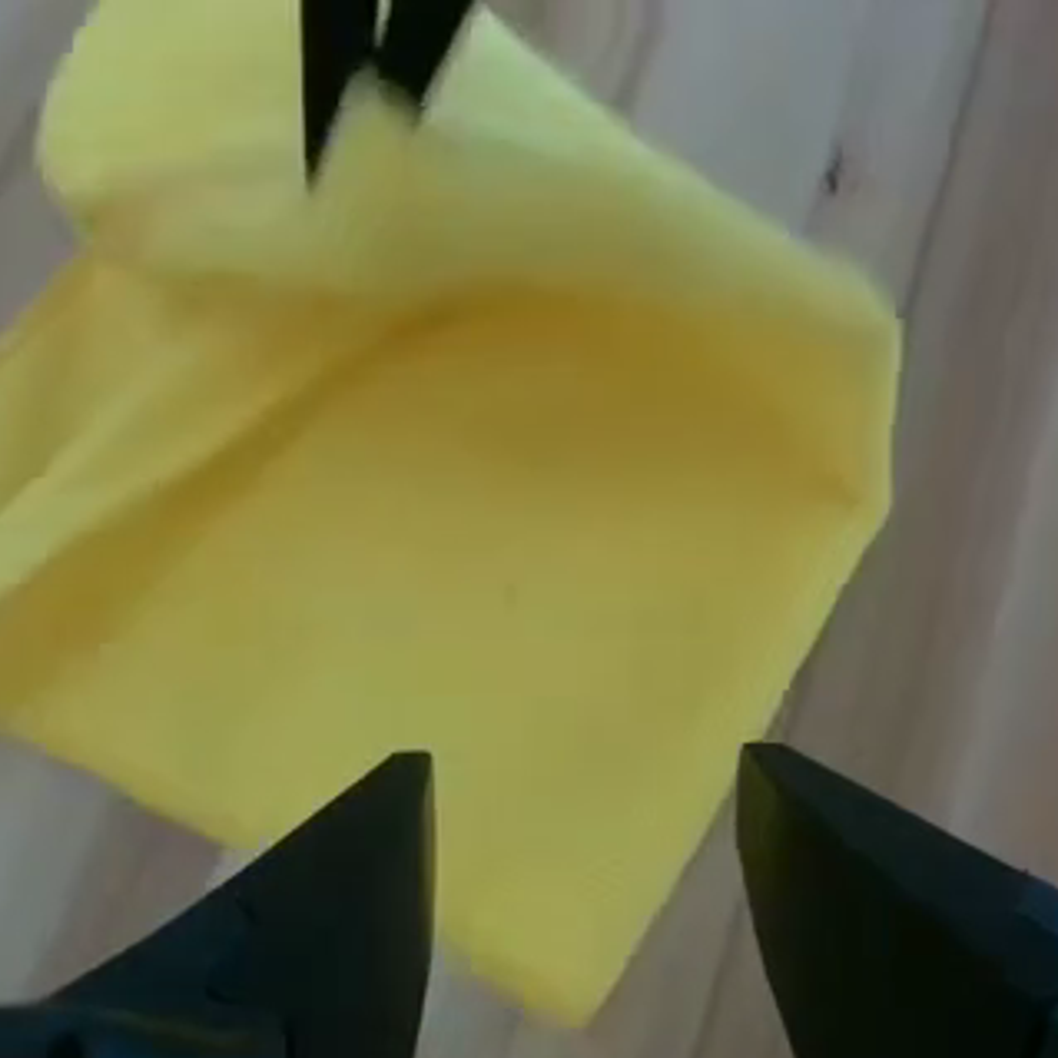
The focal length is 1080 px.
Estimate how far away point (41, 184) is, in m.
0.28
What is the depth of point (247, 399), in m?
0.24
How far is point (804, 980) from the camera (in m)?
0.09
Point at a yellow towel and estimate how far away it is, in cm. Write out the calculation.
Location: (416, 469)
Endpoints: (47, 290), (800, 653)
Size in pixels = √((800 - 47)² + (653 - 290)²) = 836 px
Physical size ≈ 19.5 cm
Depth = focal length × physical size / size in pixels = 1080 × 19.5 / 836 = 25.2 cm
